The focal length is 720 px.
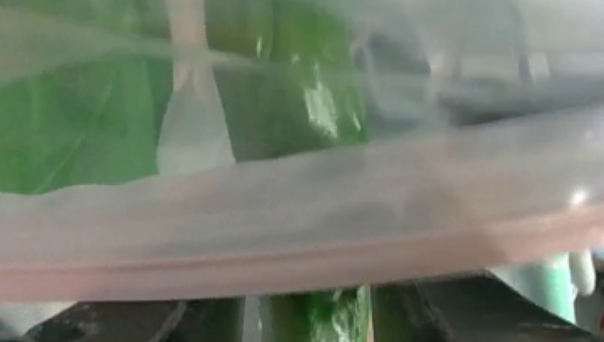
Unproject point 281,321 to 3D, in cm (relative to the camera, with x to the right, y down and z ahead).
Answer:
(-0.3, 2.3, 11.6)

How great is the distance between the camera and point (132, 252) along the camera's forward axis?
0.086 metres

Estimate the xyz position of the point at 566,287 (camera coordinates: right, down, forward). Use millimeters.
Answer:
(292, 128, 806)

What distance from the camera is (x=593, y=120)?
3.90 inches

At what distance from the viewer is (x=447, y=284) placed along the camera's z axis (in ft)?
0.292

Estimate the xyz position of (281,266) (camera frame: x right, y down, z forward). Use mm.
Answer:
(-2, 11, 84)

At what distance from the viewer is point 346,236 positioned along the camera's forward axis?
0.277 ft

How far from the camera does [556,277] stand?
79.4cm

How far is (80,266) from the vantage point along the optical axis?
0.087m

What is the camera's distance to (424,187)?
0.086 metres

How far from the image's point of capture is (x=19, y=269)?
0.289ft

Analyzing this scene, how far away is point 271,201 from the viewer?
86 mm
